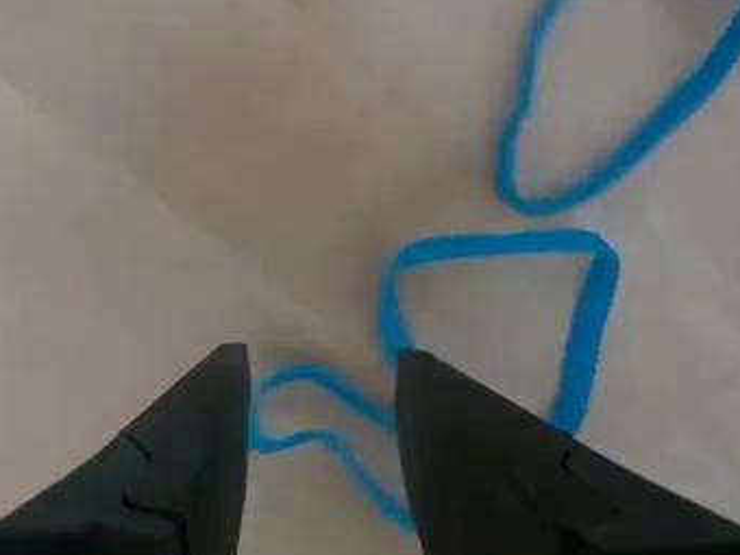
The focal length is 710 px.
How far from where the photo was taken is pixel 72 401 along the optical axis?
6.19 inches

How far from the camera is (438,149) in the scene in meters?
0.152

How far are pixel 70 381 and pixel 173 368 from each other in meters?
0.024

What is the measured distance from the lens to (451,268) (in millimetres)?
160

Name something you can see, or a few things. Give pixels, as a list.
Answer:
- blue band (499,325)

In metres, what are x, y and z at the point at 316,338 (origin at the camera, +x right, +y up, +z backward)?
(-0.013, -0.014, -0.161)

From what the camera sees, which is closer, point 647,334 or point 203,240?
point 203,240

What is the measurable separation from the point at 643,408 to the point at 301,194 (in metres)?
0.095

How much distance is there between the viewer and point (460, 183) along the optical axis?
6.09 inches

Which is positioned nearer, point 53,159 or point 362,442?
point 53,159

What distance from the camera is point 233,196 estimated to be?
149 millimetres

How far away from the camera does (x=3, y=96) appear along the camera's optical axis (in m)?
0.136

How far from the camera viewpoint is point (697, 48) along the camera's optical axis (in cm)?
15.3

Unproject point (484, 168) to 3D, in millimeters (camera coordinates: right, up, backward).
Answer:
(24, 23, -154)

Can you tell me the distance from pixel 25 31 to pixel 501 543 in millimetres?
127

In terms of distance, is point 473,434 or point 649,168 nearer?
point 473,434

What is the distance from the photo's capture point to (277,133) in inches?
5.75

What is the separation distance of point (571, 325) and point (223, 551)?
4.39 inches
